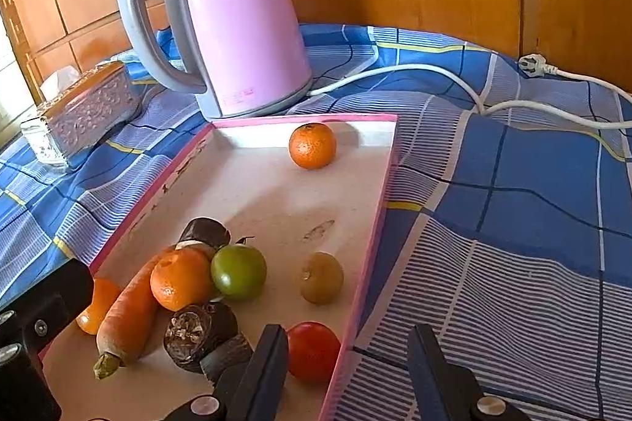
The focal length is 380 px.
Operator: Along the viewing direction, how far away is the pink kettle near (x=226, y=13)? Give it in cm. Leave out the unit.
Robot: 31.0
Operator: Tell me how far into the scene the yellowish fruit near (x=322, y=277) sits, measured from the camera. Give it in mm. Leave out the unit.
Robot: 199
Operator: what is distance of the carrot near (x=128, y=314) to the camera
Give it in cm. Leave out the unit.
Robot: 18.9
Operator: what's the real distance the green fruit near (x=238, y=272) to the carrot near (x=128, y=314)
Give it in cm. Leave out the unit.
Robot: 7.3
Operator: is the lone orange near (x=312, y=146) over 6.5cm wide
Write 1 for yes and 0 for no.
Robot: 0
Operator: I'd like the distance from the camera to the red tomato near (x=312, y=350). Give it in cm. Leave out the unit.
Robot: 16.7
